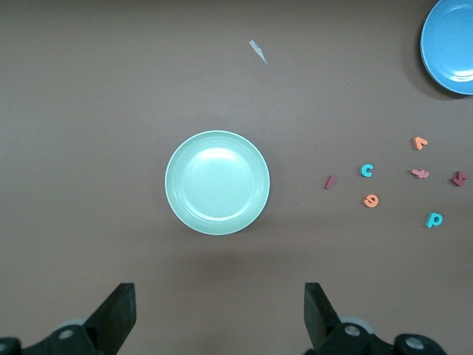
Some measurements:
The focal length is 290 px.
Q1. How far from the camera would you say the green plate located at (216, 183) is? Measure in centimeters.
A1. 55.7 centimeters

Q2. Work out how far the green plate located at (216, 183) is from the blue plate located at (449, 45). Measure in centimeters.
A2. 52.4 centimeters

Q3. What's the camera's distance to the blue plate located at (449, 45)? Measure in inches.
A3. 21.7 inches

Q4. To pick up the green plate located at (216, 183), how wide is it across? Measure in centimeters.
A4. 19.7 centimeters

